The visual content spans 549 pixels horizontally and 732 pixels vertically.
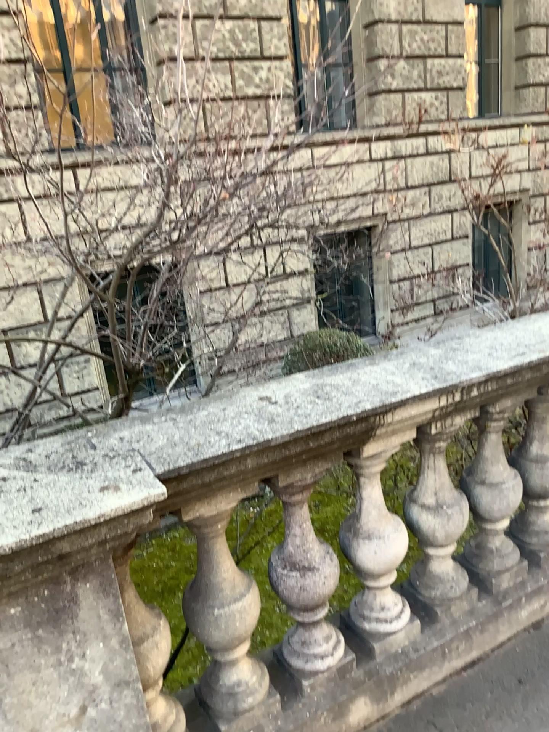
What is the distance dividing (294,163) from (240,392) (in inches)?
36.7

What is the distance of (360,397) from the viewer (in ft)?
4.88

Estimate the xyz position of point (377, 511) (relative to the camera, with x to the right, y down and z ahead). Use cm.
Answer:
(30, 45, 176)

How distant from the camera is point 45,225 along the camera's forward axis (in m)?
1.79

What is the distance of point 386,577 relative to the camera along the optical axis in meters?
1.83

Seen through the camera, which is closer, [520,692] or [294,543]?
[294,543]

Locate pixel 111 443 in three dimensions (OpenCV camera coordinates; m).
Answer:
(-0.35, 0.18, 1.29)

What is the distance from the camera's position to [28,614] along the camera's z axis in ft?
3.72

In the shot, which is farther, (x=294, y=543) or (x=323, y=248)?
(x=323, y=248)

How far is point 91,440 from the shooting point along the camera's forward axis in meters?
1.32

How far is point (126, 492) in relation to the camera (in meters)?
1.12

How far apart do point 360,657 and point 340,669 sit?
0.08 metres

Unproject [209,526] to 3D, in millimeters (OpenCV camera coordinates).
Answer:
(-154, 401, 1442)

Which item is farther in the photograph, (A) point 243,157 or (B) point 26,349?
(B) point 26,349

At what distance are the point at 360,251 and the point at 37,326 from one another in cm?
123

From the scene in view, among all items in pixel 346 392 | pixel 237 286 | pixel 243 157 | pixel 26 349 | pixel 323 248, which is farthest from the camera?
pixel 323 248

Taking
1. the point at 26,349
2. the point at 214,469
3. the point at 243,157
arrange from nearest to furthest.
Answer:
1. the point at 214,469
2. the point at 243,157
3. the point at 26,349

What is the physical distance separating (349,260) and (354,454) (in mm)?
1012

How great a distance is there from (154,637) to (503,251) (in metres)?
2.32

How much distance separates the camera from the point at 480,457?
1994mm

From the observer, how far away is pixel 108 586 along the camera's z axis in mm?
1228

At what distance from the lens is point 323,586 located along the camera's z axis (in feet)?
5.45

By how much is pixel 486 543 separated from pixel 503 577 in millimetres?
156
